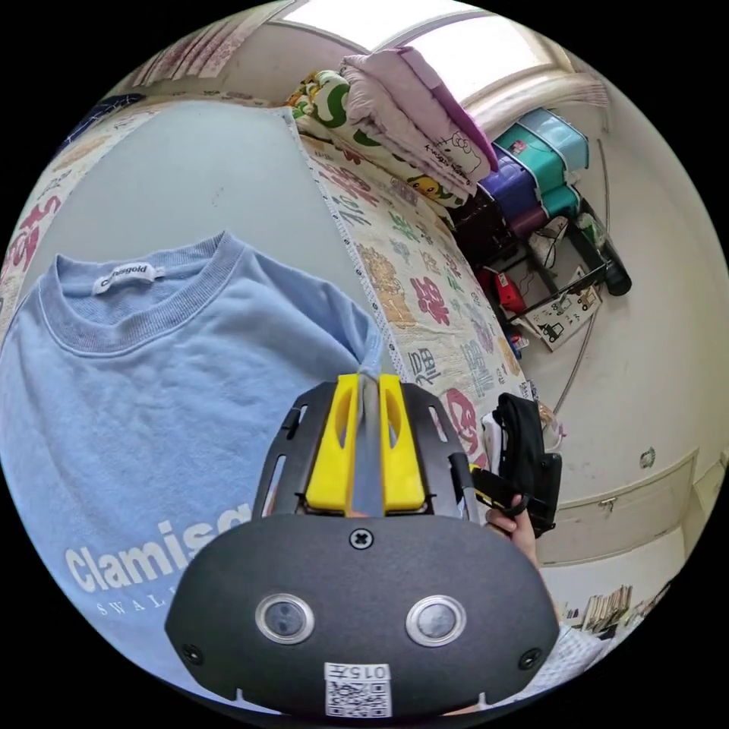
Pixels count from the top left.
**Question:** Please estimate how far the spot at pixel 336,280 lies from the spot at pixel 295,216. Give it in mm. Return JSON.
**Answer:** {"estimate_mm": 133}

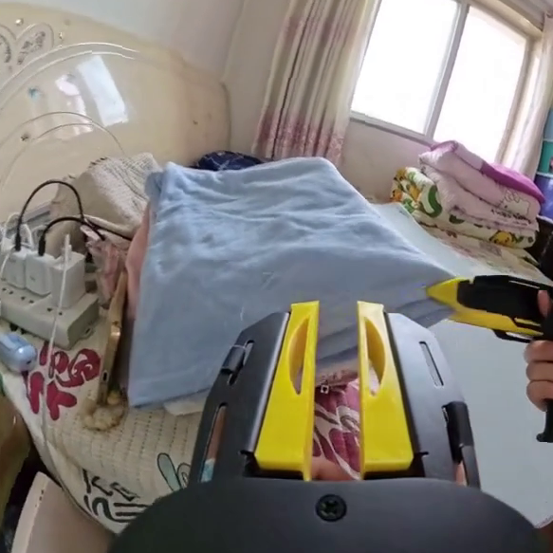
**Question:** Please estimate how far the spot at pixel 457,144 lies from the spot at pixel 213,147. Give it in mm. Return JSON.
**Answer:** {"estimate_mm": 1506}

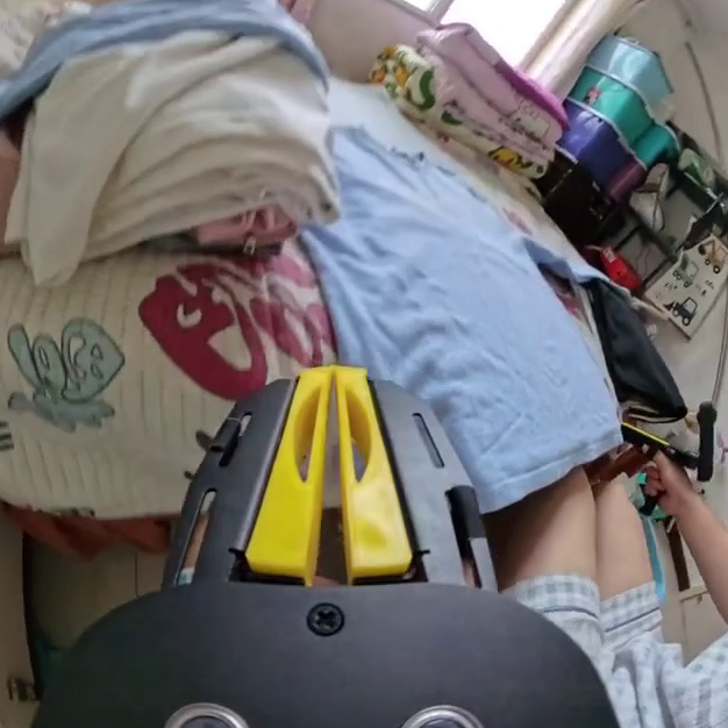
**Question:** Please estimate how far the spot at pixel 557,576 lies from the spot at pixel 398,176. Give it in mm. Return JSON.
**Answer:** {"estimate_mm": 672}

